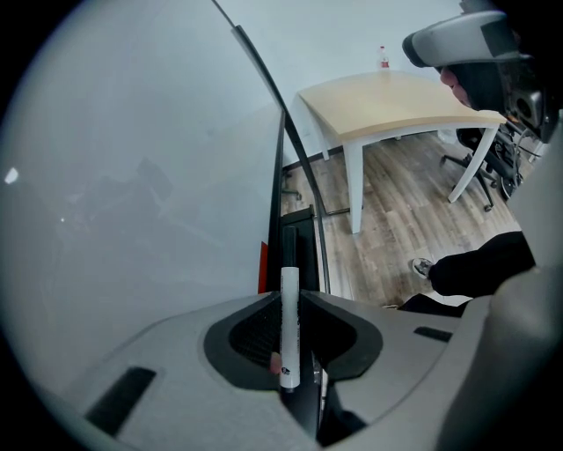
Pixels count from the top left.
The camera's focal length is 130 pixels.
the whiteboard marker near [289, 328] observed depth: 10 centimeters
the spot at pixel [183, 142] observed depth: 6 centimeters
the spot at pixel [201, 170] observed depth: 7 centimeters
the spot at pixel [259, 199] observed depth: 13 centimeters
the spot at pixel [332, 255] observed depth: 90 centimeters
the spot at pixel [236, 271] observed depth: 9 centimeters
